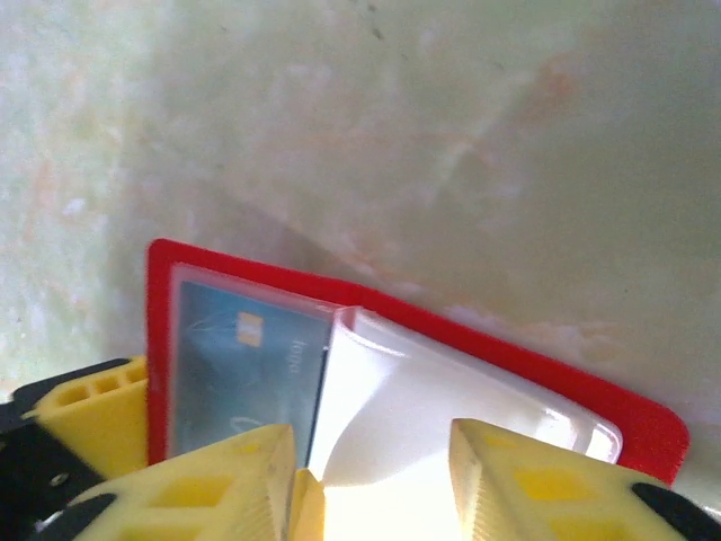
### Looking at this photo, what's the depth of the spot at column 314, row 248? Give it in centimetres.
Somewhere near 14.5 centimetres.

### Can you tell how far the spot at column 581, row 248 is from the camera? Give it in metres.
Looks like 0.098 metres.

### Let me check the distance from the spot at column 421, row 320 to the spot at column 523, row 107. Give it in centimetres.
About 6.0 centimetres, straight-line.

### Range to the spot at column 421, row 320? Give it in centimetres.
About 12.2 centimetres from the camera.

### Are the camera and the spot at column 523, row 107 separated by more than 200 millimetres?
Nope.

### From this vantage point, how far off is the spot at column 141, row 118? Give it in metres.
It's roughly 0.193 metres from the lens.

